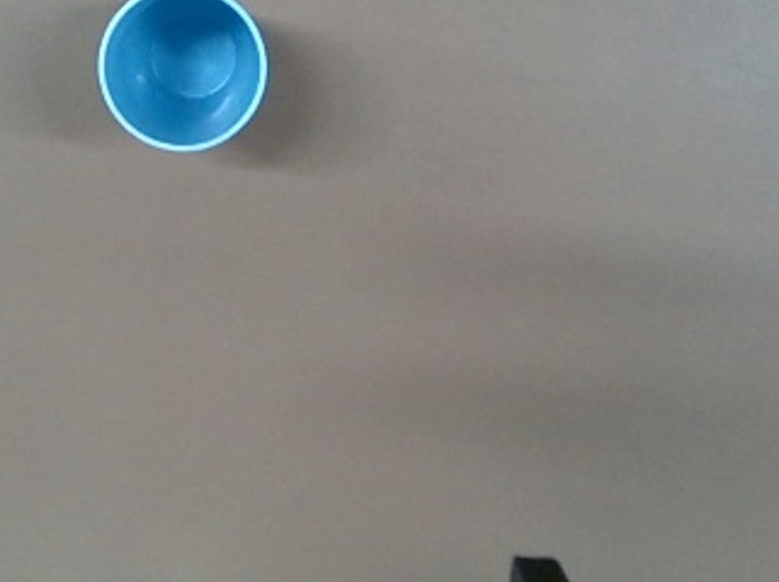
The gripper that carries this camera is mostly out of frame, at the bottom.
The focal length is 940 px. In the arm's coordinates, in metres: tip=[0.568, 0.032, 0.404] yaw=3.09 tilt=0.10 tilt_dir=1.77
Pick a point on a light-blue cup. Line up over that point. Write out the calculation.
Light-blue cup: at (183, 54)
Spot straight below the gripper: (262, 193)
Error right in the picture ≈ -0.044 m
Error up in the picture ≈ 0.082 m
Picture right, in the arm's axes = (cos(yaw), sin(yaw)) = (cos(3.09), sin(3.09)) = (-0.999, 0.052)
Picture up, in the arm's axes = (-sin(yaw), cos(yaw)) = (-0.052, -0.999)
Move = error right * picture right + error up * picture up = -0.044 * (-0.999, 0.052) + 0.082 * (-0.052, -0.999) = (0.040, -0.084) m
New position = tip + move = (0.568, 0.032) + (0.040, -0.084) = (0.608, -0.052) m
Distance to move = sqrt(0.040^2 + (-0.084)^2) = 0.093 m
Lined up already (within 0.02 m)? 0.093 >= 0.02, so no
